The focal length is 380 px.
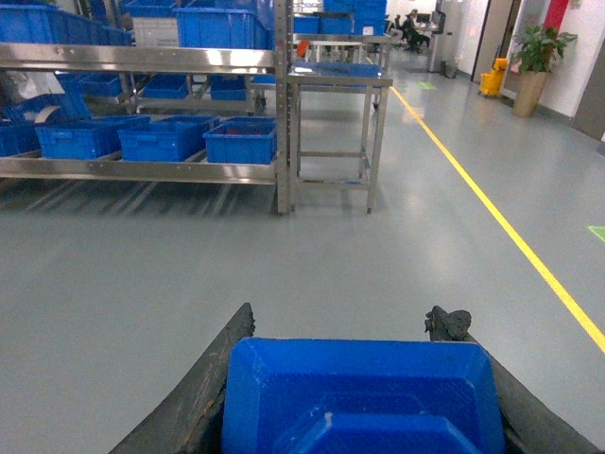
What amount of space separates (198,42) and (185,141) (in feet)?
1.858

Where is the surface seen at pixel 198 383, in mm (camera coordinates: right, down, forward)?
(-20, 26, 68)

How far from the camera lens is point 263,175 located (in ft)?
6.611

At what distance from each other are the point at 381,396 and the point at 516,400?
27 millimetres

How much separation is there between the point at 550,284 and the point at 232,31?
1.863 metres

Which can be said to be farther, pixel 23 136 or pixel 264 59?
pixel 23 136

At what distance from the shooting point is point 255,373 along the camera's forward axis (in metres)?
0.060

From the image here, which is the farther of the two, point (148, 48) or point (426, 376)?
point (148, 48)

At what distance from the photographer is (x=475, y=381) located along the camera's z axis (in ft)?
0.202

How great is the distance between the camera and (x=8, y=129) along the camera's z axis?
6.574 feet

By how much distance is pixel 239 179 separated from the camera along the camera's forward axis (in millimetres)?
2010

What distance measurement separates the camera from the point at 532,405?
0.070m

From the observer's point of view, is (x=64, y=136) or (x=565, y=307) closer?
(x=565, y=307)

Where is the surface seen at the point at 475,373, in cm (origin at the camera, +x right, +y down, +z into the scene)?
(2.7, 2.2, 6.2)

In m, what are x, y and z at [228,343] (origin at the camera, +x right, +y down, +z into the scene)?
(-0.017, 0.022, 0.079)

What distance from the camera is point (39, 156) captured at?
6.921 feet

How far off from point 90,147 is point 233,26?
3.373 ft

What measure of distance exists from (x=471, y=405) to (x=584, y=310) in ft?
6.452

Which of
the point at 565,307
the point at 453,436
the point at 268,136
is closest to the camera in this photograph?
the point at 453,436

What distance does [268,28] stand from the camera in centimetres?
210.6

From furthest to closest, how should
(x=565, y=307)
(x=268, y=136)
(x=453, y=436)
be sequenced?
(x=268, y=136) → (x=565, y=307) → (x=453, y=436)

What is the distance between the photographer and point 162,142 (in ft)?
6.590
